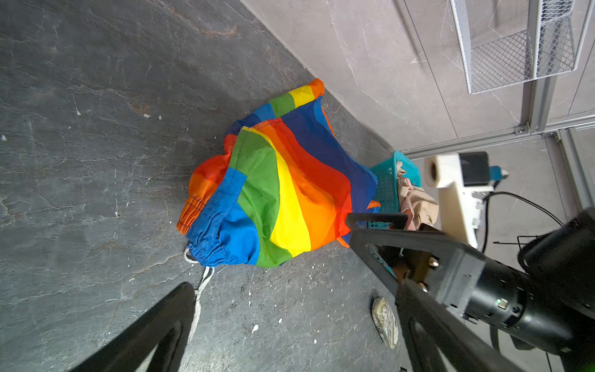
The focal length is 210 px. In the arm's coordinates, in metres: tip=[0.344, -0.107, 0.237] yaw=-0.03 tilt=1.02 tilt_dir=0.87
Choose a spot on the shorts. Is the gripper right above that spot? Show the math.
Shorts: at (276, 199)
Spot straight below the gripper: (158, 262)
Error right in the image: about 0.081 m
Error up in the image: about 0.065 m
Image right, in the arm's axes = (cos(yaw), sin(yaw)) = (cos(-0.03), sin(-0.03)) = (1.000, -0.030)
Image up, in the arm's axes = (-sin(yaw), cos(yaw)) = (0.030, 1.000)
Move = error right * image right + error up * image up = 0.081 * (1.000, -0.030) + 0.065 * (0.030, 1.000) = (0.083, 0.063) m
Goal = tip + move = (0.344, -0.107) + (0.083, 0.063) = (0.427, -0.044) m
Distance to move = sqrt(0.083^2 + 0.063^2) = 0.104 m
Lined up (within 0.02 m)? 0.104 >= 0.02, so no
